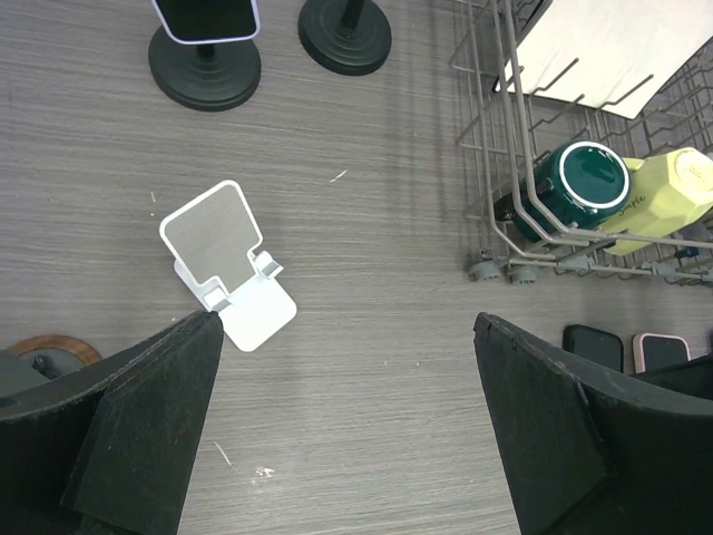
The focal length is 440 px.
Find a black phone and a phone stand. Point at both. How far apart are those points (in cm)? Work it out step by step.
Black phone: at (192, 21), depth ~ 34.0 cm
Phone stand: at (212, 234), depth ~ 31.9 cm
Gap in the image plane ~ 17.1 cm
Depth gap = 34.0 - 31.9 = 2.1 cm
Distance = sqrt(gap in the image plane**2 + depth gap**2) = sqrt(17.1**2 + 2.1**2) = 17.2 cm
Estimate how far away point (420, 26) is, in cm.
55.4
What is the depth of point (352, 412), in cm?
41.3
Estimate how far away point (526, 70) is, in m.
0.490
